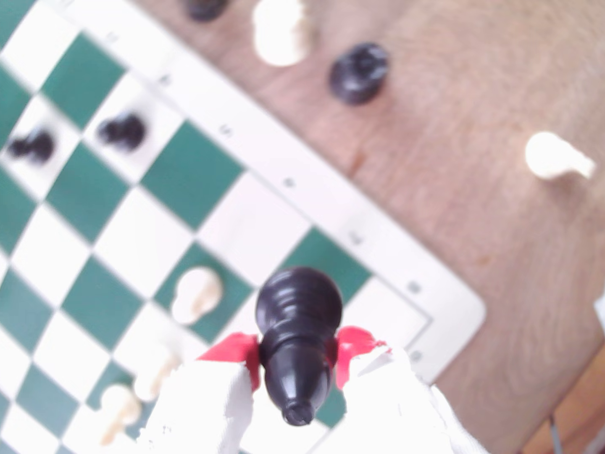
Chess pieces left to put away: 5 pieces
1. how far between the chessboard at pixel (259, 218) and the point at pixel (359, 72)
Somewhere around 84 millimeters.
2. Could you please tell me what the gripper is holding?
A black chess piece
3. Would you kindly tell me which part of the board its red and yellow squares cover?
The board's squares are actually green and white, rather than red and yellow.
4. Tell me which of the point at pixel (359, 72) and the chessboard at pixel (259, 218) sits nearer to the lens.
The point at pixel (359, 72) is closer.
5. What's the distance to point (216, 286) from the camera position?
The camera is 226 millimeters from point (216, 286).
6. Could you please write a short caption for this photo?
A robotic gripper works above a chessboard on a wooden table.
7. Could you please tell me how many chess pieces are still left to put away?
There are 5 pieces left to put away.
8. Can you tell how far the bare table at pixel (478, 130) is from the camera?
Roughly 220 millimeters from the viewpoint.
